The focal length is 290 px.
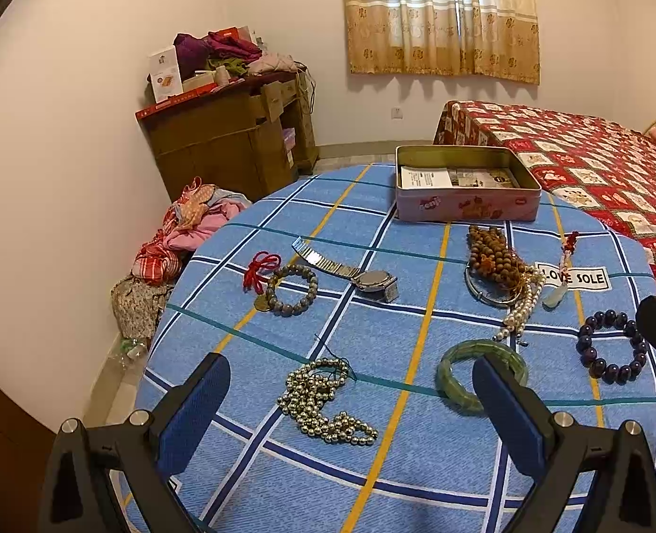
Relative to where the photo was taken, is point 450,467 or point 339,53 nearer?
point 450,467

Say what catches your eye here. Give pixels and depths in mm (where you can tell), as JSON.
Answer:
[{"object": "grey bead bracelet", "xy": [291, 289]}, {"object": "green jade bangle", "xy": [460, 367]}, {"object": "silver bead necklace", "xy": [304, 403]}, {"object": "open pink tin", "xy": [465, 192], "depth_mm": 322}, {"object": "blue checked cloth", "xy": [395, 489], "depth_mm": 134}, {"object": "watch", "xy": [372, 279], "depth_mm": 276}]

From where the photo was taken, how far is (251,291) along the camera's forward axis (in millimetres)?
302

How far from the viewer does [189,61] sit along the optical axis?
1013 mm

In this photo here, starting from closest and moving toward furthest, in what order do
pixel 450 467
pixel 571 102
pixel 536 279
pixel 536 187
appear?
pixel 450 467
pixel 536 279
pixel 536 187
pixel 571 102

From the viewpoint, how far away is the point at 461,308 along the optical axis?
0.24 meters

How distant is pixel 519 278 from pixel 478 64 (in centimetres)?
213.2

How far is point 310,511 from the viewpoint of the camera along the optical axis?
0.13 metres

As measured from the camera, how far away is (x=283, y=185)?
1.46 metres

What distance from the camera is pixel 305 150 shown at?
1.97 meters

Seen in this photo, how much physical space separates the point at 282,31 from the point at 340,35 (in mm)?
434

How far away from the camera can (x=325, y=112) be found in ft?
6.83

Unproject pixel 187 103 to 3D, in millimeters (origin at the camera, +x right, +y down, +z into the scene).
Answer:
(-625, -704, 1014)

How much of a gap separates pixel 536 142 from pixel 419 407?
0.79 meters

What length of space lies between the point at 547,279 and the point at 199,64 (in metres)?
1.58

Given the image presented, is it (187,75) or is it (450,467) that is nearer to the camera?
(450,467)

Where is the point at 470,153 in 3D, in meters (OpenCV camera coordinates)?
(0.236, -0.193, 0.422)

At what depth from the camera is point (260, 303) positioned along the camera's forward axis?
0.940 feet
